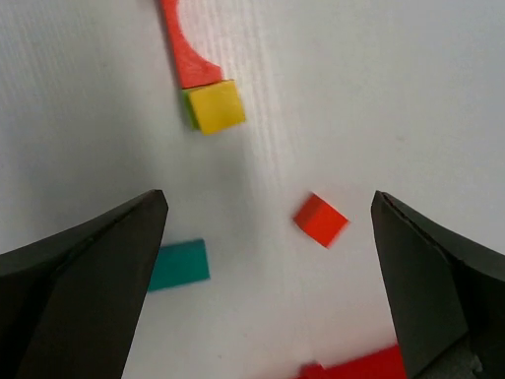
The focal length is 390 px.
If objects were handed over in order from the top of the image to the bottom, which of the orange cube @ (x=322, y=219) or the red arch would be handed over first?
the red arch
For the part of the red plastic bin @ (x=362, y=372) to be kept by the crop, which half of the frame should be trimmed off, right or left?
left
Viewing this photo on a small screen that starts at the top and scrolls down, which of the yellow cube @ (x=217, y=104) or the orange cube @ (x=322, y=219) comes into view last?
the orange cube
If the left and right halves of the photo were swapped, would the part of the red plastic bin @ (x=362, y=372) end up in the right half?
no
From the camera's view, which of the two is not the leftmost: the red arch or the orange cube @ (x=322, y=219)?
the orange cube
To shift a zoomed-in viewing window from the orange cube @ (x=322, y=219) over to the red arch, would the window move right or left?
left
